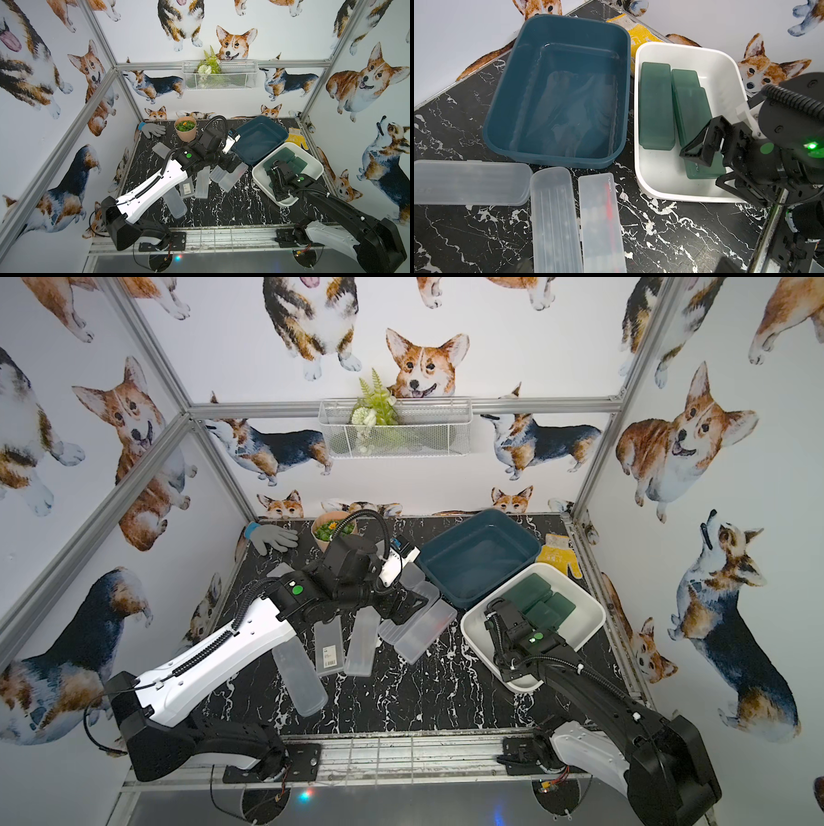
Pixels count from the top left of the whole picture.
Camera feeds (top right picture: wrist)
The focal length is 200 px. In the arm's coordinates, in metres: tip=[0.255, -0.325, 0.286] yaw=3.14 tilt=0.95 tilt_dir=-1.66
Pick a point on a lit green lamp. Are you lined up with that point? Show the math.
Lit green lamp: at (811, 146)
Where the gripper would land if lowered vertically: (606, 265)
Gap right in the picture: about 0.135 m
Gap up in the picture: about 0.072 m
Picture right, in the arm's axes = (cos(yaw), sin(yaw)) = (cos(3.14), sin(3.14)) = (-1.000, 0.002)
Picture up, in the arm's axes = (-sin(yaw), cos(yaw)) = (-0.002, -1.000)
Move = gap right * picture right + gap up * picture up = 0.135 * (-1.000, 0.002) + 0.072 * (-0.002, -1.000) = (-0.135, -0.072) m
Target = tip + move = (0.255, -0.325) + (-0.135, -0.072) = (0.120, -0.397) m
Length of the move = sqrt((-0.135)^2 + (-0.072)^2) = 0.153 m
Lined up (within 0.02 m)? 0.153 >= 0.02, so no
